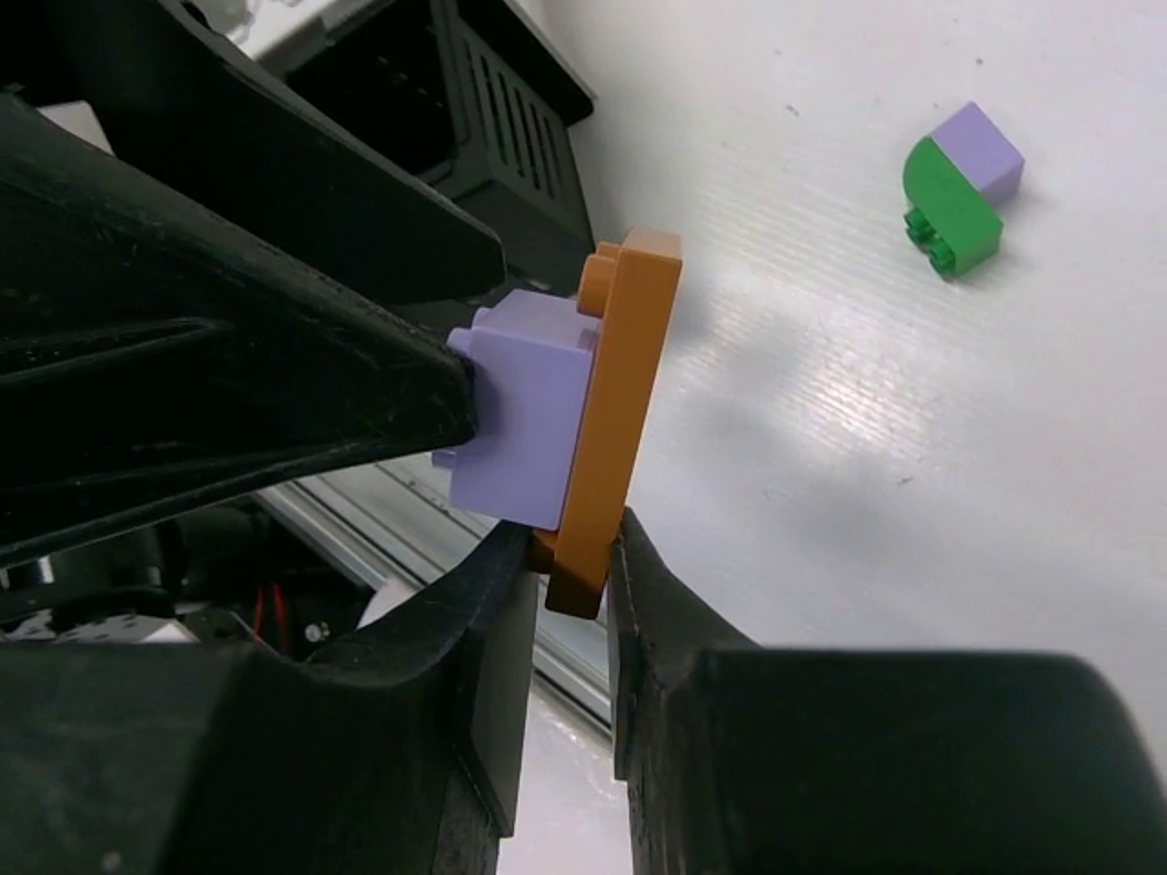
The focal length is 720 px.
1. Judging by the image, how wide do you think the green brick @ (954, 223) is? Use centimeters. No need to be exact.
A gripper closing on the green brick @ (954, 223) needs an opening of about 3 cm.
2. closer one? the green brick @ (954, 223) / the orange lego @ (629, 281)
The nearer to the camera, of the green brick @ (954, 223) and the orange lego @ (629, 281), is the orange lego.
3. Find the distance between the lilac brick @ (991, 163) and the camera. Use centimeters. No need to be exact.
In this image, the depth of the lilac brick @ (991, 163) is roughly 26 cm.
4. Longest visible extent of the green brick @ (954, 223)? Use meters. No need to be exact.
Taking its longest dimension, the green brick @ (954, 223) measures about 0.05 m.
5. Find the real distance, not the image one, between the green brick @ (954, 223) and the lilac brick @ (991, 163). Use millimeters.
The direct distance between the green brick @ (954, 223) and the lilac brick @ (991, 163) works out to 25 mm.
